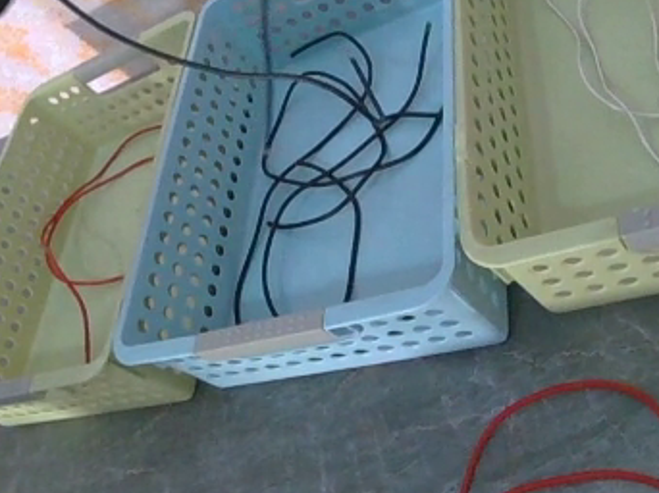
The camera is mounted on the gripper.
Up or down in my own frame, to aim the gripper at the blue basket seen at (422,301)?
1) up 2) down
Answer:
2) down
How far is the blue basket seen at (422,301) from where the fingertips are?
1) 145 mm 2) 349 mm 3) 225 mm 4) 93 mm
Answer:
3) 225 mm
